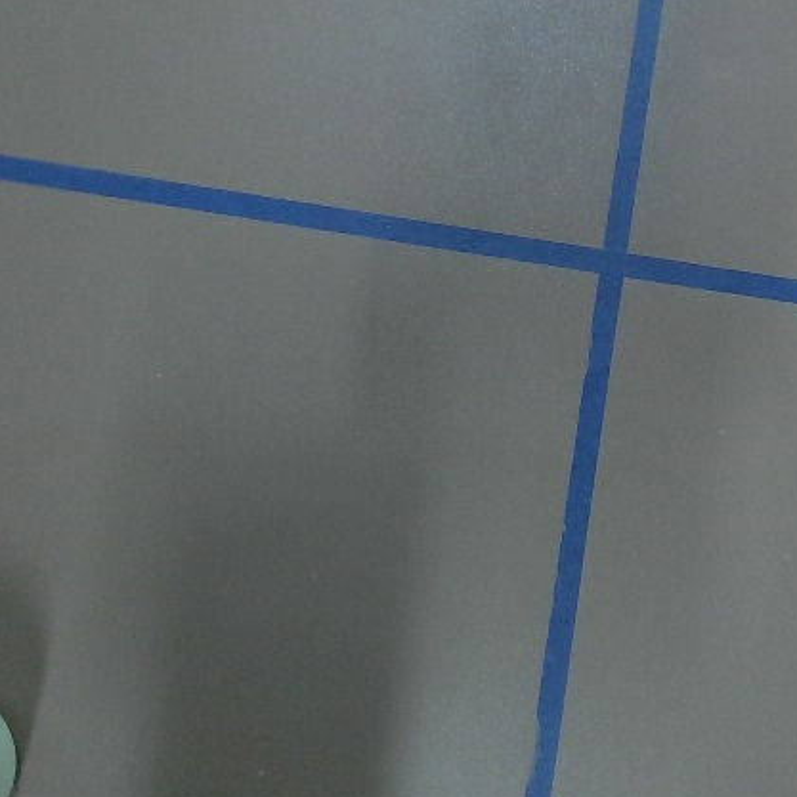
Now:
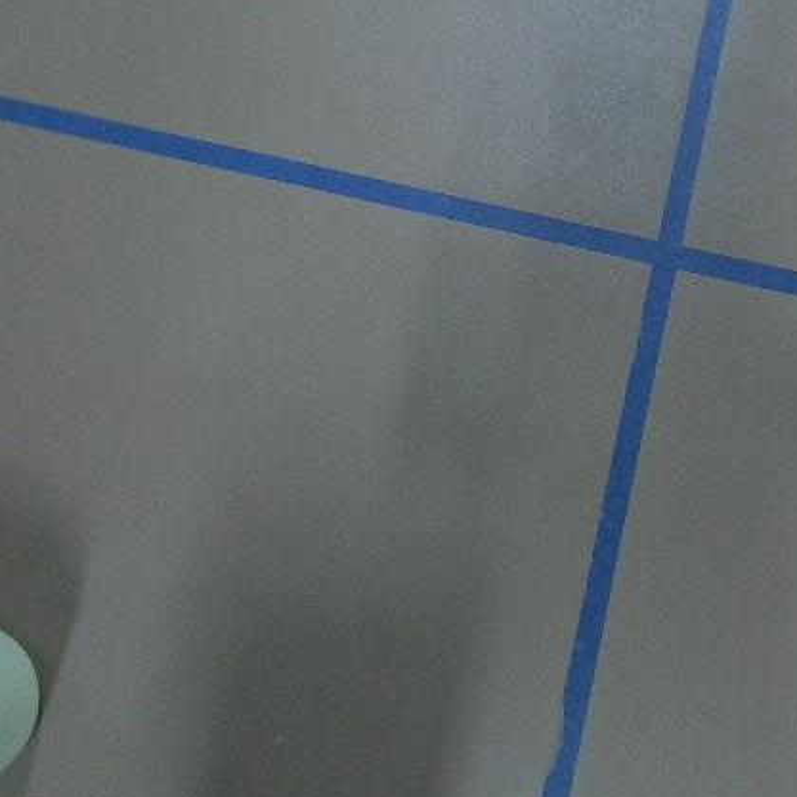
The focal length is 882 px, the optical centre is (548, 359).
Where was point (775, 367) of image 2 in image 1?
[725, 369]
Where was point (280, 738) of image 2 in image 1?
[260, 772]
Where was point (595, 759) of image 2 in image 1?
[571, 765]
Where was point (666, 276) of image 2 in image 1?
[613, 284]
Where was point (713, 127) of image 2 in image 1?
[652, 128]
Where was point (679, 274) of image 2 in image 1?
[626, 281]
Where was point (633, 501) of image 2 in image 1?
[593, 512]
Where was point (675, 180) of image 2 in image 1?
[616, 186]
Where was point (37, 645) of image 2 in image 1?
[7, 700]
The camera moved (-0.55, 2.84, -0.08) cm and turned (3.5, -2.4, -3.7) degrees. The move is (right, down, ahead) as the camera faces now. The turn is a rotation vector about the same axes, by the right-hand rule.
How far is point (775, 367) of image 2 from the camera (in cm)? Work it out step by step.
Match in image 1: (725, 369)
Lens distortion: small
With the camera's turn undone = (725, 369) rotated by (-3.5, 2.4, 3.7) degrees = (762, 436)
Shift in y = 436 - 367 = 69 px
Pixels from centre = 436 - 359 = 77 px
Depth = (focal length * move down - pixels from centre * move ahead) / shift = (882 * 2.84 - 77 * (-0.08)) / 69 = (2504.88 - (-6.16)) / 69 = 2511.04 / 69 = 36.4 cm
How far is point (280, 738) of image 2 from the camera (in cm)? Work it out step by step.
Match in image 1: (260, 772)
Lens distortion: small
With the camera's turn undone = (260, 772) rotated by (-3.5, 2.4, 3.7) degrees = (264, 815)
Shift in y = 815 - 738 = 77 px
Pixels from centre = 815 - 359 = 456 px
Depth = (focal length * move down - pixels from centre * move ahead) / shift = (882 * 2.84 - 456 * (-0.08)) / 77 = (2504.88 - (-36.48)) / 77 = 2541.36 / 77 = 33.0 cm
